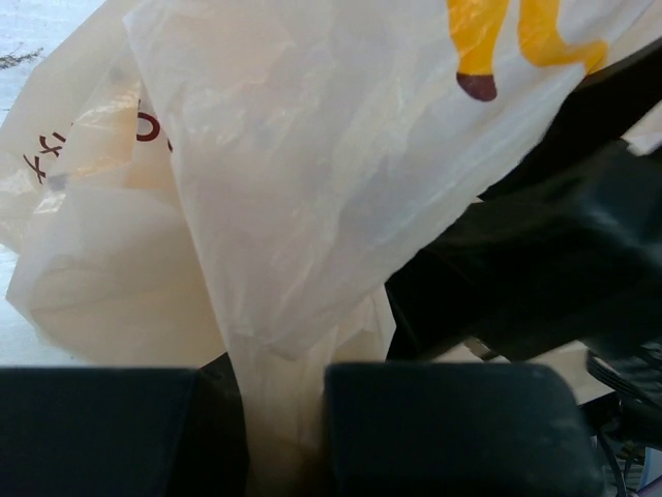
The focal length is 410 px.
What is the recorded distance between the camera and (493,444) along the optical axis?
0.034m

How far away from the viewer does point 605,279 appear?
0.068 m

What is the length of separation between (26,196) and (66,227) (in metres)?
0.024

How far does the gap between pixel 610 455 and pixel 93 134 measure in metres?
0.504

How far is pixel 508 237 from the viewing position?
7.8 cm

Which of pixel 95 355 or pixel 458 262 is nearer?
pixel 458 262

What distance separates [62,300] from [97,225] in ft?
0.121

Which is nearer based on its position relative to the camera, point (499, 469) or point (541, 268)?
point (499, 469)

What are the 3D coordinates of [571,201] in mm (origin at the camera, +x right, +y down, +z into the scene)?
(41, -9, 68)

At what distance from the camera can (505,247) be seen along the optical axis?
0.080 m

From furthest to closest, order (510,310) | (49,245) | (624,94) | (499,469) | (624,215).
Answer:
(49,245)
(624,94)
(510,310)
(624,215)
(499,469)

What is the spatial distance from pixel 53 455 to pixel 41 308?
160mm

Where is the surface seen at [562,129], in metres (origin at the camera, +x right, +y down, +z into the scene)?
(0.087, -0.046, 0.147)

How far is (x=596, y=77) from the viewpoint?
13.2 cm

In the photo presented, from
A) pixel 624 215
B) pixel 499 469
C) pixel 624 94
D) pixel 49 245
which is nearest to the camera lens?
pixel 499 469

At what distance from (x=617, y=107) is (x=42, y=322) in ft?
0.754

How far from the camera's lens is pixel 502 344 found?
0.098 metres

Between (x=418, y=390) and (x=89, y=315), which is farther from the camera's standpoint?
(x=89, y=315)

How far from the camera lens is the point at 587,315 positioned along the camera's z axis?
0.076m

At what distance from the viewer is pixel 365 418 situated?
3.6 cm

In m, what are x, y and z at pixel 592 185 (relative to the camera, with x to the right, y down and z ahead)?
(0.044, -0.011, 0.066)

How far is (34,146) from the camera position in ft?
0.538
